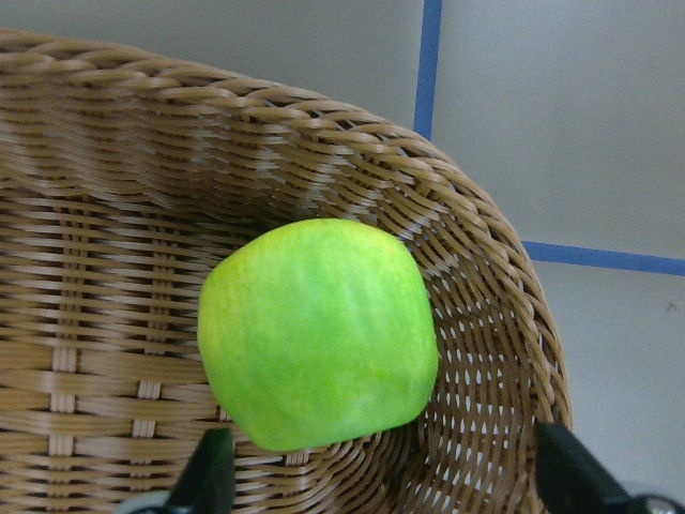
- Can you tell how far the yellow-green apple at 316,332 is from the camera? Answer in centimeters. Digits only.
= 16.1
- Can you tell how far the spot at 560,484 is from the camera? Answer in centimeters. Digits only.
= 12.8
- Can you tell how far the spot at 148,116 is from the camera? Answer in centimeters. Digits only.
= 17.3
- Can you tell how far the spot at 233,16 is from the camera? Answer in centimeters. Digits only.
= 23.3
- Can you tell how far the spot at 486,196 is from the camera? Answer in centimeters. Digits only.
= 19.6
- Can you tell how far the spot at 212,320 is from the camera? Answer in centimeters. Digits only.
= 17.1
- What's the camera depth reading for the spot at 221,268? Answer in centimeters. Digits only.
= 18.1
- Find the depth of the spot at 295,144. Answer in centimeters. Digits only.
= 18.6
